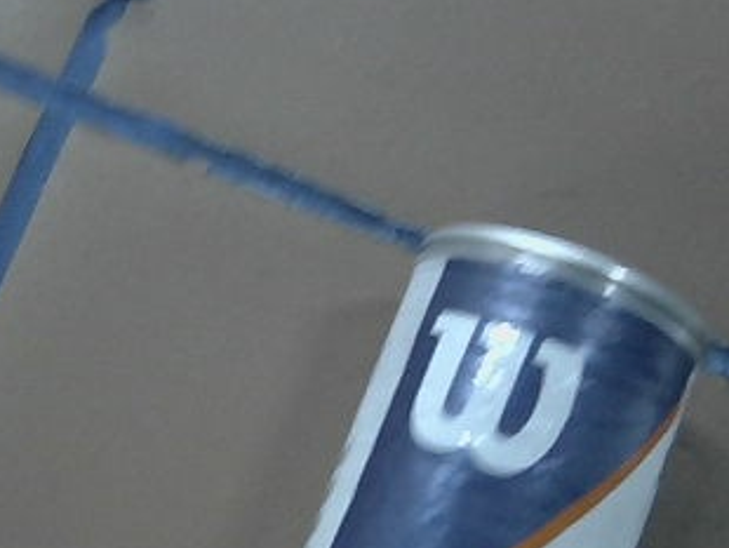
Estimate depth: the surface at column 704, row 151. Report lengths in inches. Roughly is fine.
13

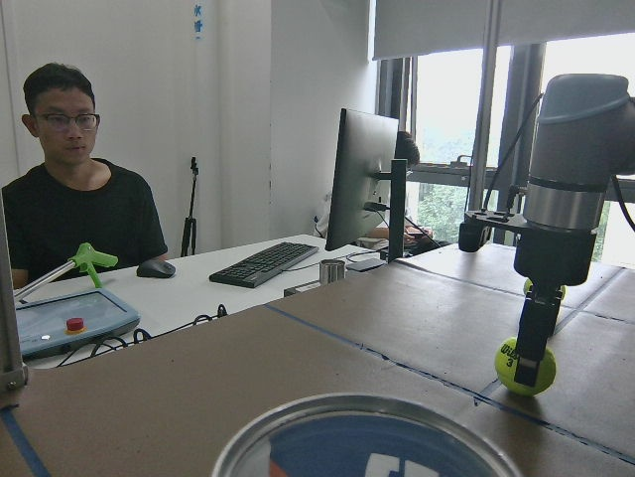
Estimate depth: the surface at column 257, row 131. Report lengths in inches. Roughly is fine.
96

